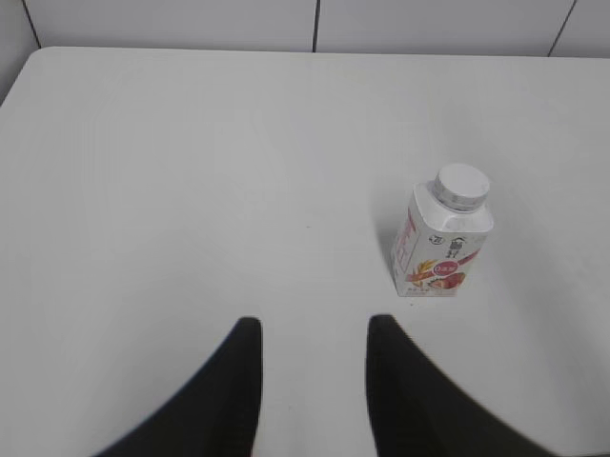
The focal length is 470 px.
the bottle seen at (440, 244) offset from fingertips along pointing direction ... 22 cm
the bottle seen at (440, 244) L/R of the jaws ... right
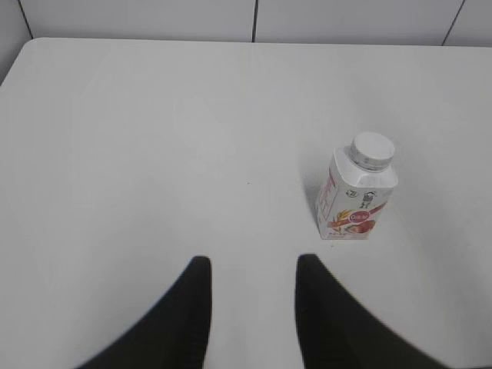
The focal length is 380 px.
the cap seen at (373, 148) offset from fingertips along pointing direction ... 23 cm
the cap seen at (373, 148) L/R of the jaws ... right
